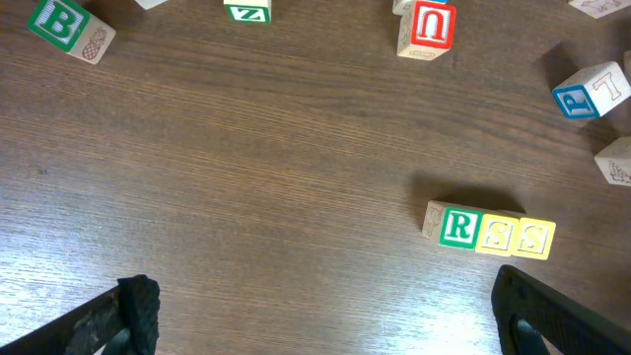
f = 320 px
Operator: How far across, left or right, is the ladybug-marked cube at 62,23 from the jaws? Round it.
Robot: Left 16 cm
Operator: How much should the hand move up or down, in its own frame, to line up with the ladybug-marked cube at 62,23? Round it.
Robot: Up 7 cm
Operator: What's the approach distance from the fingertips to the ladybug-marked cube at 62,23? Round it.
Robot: About 16 cm
